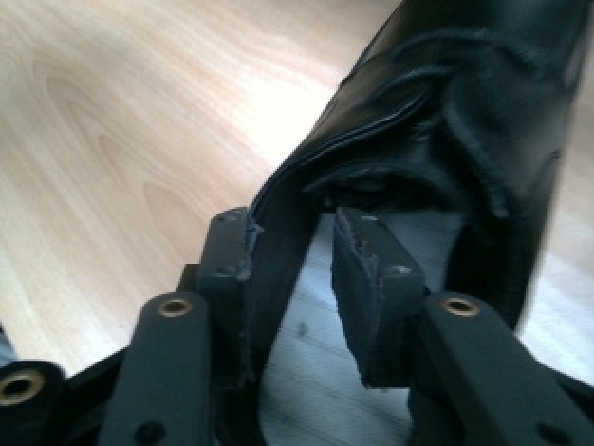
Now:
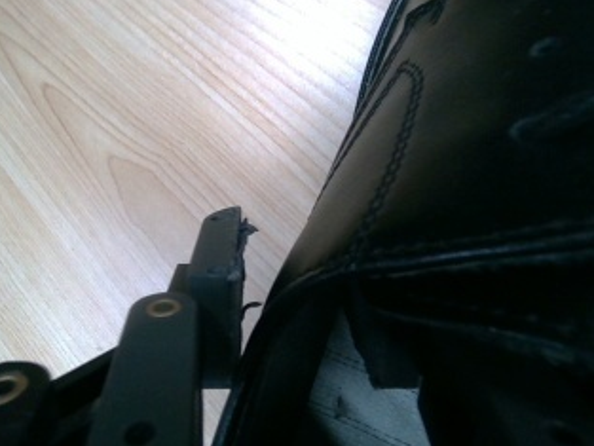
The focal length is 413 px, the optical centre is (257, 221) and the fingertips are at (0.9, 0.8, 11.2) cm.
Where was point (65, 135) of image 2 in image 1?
[113, 170]
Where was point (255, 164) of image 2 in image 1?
[251, 188]
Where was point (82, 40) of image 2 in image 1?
[133, 108]
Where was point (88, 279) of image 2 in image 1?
[118, 273]
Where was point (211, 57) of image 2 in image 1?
[226, 120]
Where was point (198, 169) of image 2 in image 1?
[210, 192]
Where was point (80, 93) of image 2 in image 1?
[127, 142]
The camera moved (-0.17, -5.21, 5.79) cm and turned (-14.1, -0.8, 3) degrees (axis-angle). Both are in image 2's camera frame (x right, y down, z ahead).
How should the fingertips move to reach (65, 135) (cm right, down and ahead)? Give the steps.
Same point in image 1: (113, 170)
Lens distortion: small
Without the rotation = (113, 170) rotated by (14.1, 0.8, -3) degrees = (105, 70)
Shift in y = 70 − 135 = -65 px
Pixels from centre = 70 − 221 = -151 px
Depth = (focal length × move down − pixels from centre × move ahead) ÷ shift = (413 × (-5.21) − (-151) × 5.79) ÷ (-65) = (-2151.73 − (-874.29)) ÷ (-65) = -1277.44 ÷ (-65) = 19.7 cm
Right of the camera = (x − centre x) × depth ÷ focal length = (65 − 257) × 19.7 ÷ 413 = -9.2 cm
Down from the camera = (y − centre y) × depth ÷ focal length = (135 − 221) × 19.7 ÷ 413 = -4.1 cm
From the fingertips = (right, down, depth) − fingertips = (-9.2, -4.1, 19.7) − (0.9, 0.8, 11.2) = (-10.1, -4.9, 8.5) cm
Between the fingers? no
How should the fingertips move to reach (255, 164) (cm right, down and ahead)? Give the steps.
Same point in image 1: (251, 188)
Lens distortion: small
Without the rotation = (251, 188) rotated by (14.1, 0.8, -3) degrees = (252, 82)
Shift in y = 82 − 164 = -82 px
Pixels from centre = 82 − 221 = -139 px
Depth = (focal length × move down − pixels from centre × move ahead) ÷ shift = (413 × (-5.21) − (-139) × 5.79) ÷ (-82) = (-2151.73 − (-804.81)) ÷ (-82) = -1346.92 ÷ (-82) = 16.4 cm
Right of the camera = (x − centre x) × depth ÷ focal length = (255 − 257) × 16.4 ÷ 413 = -0.1 cm
Down from the camera = (y − centre y) × depth ÷ focal length = (164 − 221) × 16.4 ÷ 413 = -2.3 cm
From the fingertips = (right, down, depth) − fingertips = (-0.1, -2.3, 16.4) − (0.9, 0.8, 11.2) = (-1.0, -3.1, 5.2) cm
Between the fingers? no
